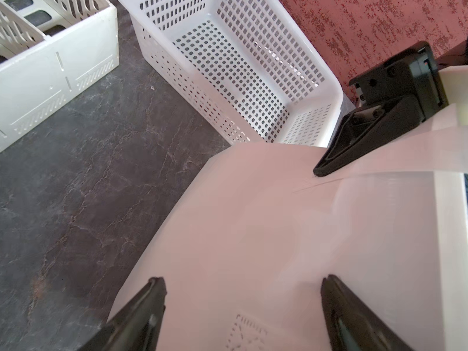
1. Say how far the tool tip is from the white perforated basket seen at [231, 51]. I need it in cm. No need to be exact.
43cm
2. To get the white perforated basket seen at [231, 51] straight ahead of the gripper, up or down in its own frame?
up
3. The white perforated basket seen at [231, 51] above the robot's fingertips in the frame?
yes
